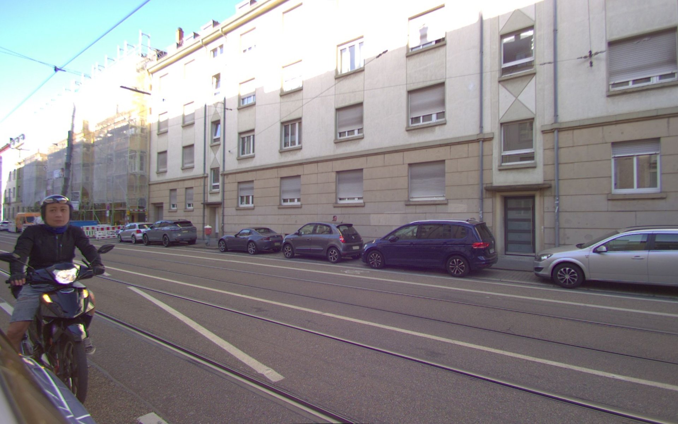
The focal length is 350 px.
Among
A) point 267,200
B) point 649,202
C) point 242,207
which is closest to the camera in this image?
point 649,202

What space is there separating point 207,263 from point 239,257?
10.3ft

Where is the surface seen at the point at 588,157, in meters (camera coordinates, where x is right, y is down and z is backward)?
(8.41, -1.69, -11.62)

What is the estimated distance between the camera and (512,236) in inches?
530

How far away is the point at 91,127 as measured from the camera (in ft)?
123

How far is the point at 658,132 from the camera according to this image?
10589mm

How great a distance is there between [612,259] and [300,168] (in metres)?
14.7

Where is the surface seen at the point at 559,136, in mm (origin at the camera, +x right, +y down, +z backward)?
(7782, -2494, -12151)

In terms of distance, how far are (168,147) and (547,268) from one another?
28.6 m

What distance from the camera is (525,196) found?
1320 centimetres

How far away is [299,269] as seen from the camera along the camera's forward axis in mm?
11396

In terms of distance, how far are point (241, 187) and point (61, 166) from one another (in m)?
31.4

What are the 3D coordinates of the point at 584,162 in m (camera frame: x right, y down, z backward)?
(8.34, -1.56, -11.68)

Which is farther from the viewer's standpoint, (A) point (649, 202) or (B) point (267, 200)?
(B) point (267, 200)

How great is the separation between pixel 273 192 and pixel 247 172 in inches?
111

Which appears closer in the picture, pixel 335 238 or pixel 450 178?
pixel 335 238

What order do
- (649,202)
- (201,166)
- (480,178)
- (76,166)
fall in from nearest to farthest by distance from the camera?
(649,202)
(480,178)
(201,166)
(76,166)

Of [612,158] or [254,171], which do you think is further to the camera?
[254,171]

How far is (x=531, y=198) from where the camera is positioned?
514 inches

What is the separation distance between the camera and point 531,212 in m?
13.1

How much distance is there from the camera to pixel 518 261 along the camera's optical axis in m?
12.5

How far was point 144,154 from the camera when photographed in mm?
30842

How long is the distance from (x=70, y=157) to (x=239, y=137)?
26.8 m
